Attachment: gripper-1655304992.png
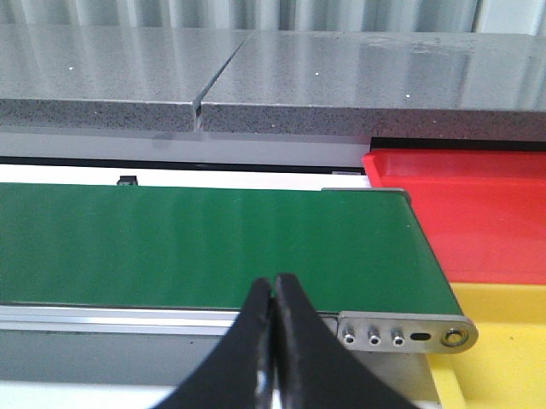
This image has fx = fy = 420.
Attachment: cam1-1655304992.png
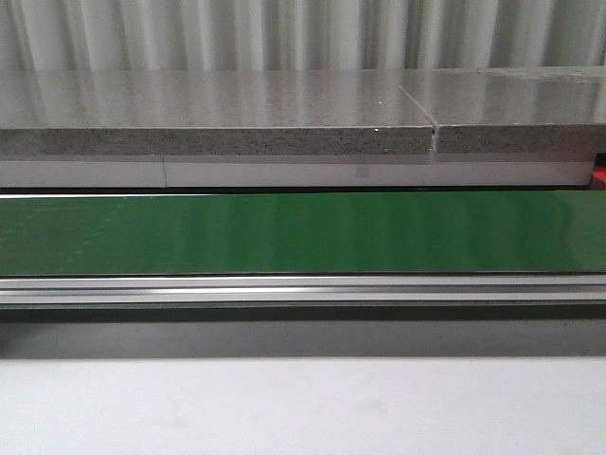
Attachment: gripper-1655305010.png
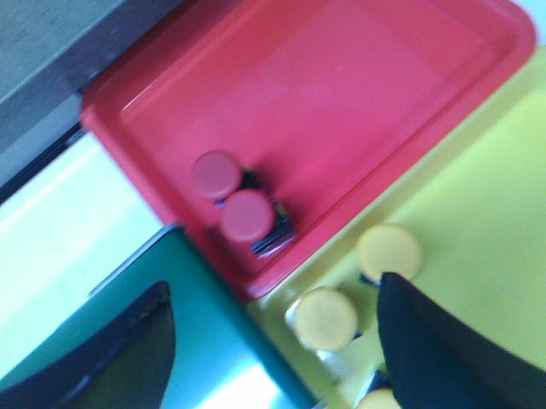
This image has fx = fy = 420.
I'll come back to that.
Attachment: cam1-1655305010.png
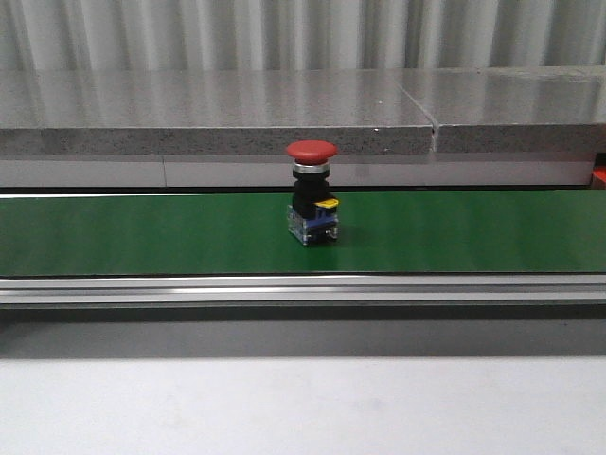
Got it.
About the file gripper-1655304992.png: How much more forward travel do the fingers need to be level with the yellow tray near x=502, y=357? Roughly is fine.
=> For the fingertips to be even with the yellow tray near x=502, y=357, the arm must advance 148 millimeters.
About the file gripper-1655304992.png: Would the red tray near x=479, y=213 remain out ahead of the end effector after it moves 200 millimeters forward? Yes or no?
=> yes
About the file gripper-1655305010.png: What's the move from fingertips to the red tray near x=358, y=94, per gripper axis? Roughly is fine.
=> Seen from the gripper's frame, the fingertips reach the red tray near x=358, y=94 by moving 71 millimeters right, 24 millimeters up and 275 millimeters forward.
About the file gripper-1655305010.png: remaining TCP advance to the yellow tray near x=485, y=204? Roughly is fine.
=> Projected onto the approach axis, the distance from the fingertips to the yellow tray near x=485, y=204 comes to 201 millimeters.
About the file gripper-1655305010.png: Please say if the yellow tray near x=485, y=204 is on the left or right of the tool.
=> Compared with the jaws, the yellow tray near x=485, y=204 is off to the right.
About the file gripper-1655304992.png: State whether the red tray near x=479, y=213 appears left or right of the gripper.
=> The red tray near x=479, y=213 is positioned to the gripper's right.
